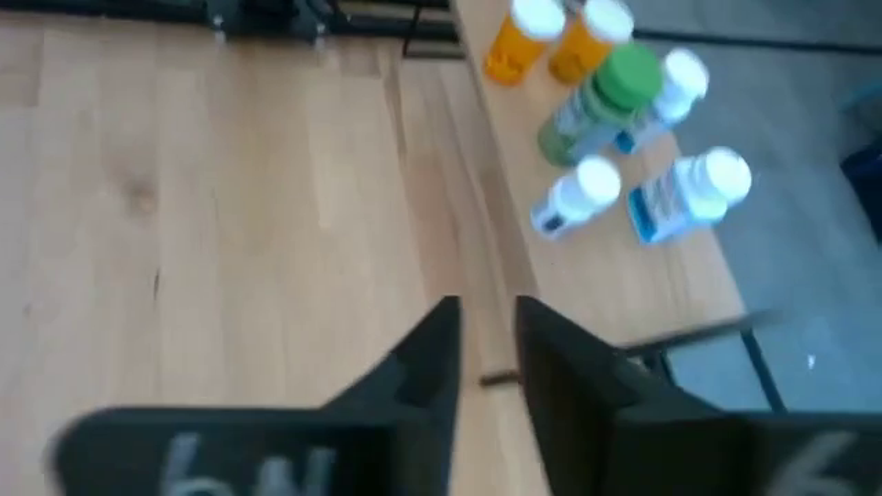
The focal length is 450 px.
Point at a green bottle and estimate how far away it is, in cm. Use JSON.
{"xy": [616, 91], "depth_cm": 30.4}
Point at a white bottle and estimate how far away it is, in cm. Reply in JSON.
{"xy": [586, 190], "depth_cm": 29.3}
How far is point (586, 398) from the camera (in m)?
0.064
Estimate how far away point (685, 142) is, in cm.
183.5
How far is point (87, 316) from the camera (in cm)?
35.9
